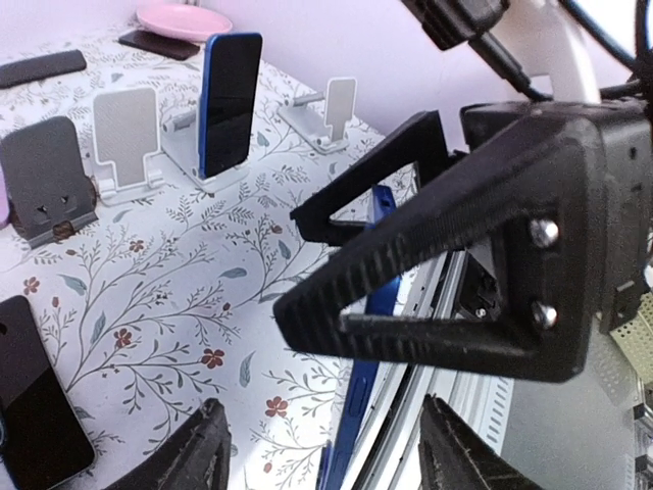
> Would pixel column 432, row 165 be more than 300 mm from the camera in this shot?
nope
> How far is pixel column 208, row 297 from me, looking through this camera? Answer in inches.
11.2 in
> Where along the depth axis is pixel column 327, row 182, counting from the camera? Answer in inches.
17.4 in
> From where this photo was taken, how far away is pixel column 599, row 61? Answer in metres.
0.381 m
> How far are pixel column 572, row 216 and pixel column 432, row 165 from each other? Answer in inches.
3.8 in
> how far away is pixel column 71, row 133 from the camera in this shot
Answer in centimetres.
21.4 cm
